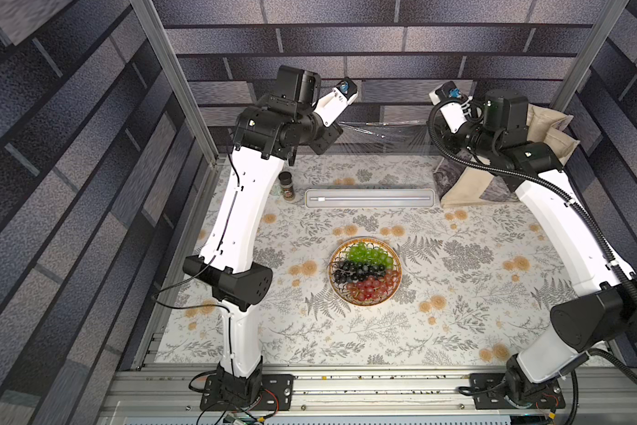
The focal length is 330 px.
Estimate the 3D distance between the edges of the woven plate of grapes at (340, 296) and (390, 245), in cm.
19.7
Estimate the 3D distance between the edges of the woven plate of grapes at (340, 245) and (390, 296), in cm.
19.7
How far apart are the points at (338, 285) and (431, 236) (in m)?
0.325
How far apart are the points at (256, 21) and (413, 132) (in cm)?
62.4
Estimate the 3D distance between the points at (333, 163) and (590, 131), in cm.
80.3
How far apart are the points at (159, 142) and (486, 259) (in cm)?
100.3
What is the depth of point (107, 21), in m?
0.747
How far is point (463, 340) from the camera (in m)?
0.831
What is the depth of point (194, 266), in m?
0.480
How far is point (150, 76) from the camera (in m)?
0.911
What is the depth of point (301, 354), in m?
0.808
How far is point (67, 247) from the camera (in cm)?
64.1
